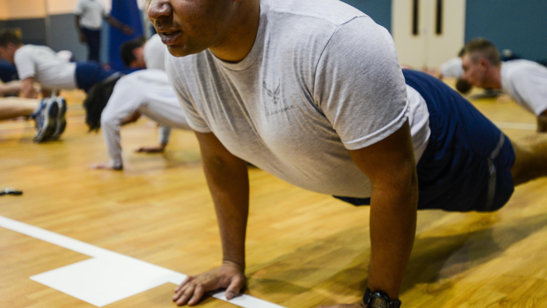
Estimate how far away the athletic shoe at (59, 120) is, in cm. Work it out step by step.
Edge pixels: (60, 96), (58, 138)
Actual size across the view ~ 34.0 cm
Size in pixels = sqrt((60 - 58)**2 + (138 - 96)**2) = 42 px
Focal length ~ 530 px
Distance from the camera = focal length * actual size / size in pixels = 530 * 34.0 / 42 = 429.0 cm
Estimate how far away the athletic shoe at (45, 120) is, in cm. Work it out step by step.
Edge pixels: (45, 98), (40, 142)
Actual size across the view ~ 35.0 cm
Size in pixels = sqrt((45 - 40)**2 + (142 - 98)**2) = 44 px
Distance from the camera = focal length * actual size / size in pixels = 530 * 35.0 / 44 = 421.6 cm
